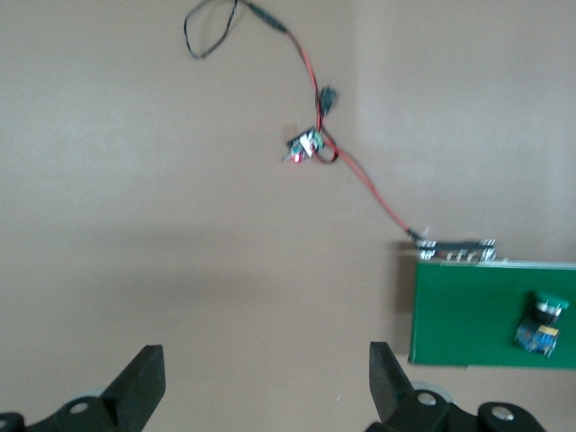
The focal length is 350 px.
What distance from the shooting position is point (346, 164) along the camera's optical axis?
0.535 metres

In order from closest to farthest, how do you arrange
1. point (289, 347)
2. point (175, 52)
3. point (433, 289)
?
point (433, 289) → point (175, 52) → point (289, 347)

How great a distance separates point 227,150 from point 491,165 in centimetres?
40.6

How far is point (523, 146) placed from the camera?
52.4 centimetres

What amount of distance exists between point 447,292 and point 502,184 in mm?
195

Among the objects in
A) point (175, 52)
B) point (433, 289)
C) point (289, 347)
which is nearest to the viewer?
point (433, 289)

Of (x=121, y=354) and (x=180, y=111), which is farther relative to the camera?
(x=121, y=354)

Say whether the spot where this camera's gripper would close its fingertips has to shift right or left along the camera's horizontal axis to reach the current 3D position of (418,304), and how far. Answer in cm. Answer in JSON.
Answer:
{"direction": "right", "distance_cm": 19.1}

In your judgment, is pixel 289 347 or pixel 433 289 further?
pixel 289 347

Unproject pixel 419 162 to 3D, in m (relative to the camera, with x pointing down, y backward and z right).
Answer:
(-0.088, -0.531, 0.197)

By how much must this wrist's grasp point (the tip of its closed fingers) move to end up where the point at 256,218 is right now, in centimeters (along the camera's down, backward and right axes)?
(-6.5, -38.4, -4.3)

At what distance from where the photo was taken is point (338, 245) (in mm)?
549

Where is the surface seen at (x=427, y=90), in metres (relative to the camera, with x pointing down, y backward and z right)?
(-0.194, -0.519, 0.204)

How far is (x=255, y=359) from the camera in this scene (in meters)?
0.575

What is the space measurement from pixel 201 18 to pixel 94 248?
396 millimetres

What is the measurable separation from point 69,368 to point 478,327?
2.149ft

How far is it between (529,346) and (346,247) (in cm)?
28.7

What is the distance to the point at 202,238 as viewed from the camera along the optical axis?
0.555m

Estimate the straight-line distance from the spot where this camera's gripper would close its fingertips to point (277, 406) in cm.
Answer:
48.8

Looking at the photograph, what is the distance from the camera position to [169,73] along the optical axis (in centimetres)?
52.7

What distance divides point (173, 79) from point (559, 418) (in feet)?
2.695

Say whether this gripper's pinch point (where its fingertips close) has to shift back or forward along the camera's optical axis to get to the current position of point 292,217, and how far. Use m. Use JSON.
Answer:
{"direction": "forward", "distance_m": 0.382}

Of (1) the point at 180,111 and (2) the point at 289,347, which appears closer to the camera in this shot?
(1) the point at 180,111

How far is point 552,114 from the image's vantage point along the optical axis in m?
0.517

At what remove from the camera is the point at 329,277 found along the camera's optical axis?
1.823ft

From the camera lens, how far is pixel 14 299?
0.576 metres

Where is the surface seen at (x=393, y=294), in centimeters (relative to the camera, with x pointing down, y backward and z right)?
(11.9, -55.5, 16.4)
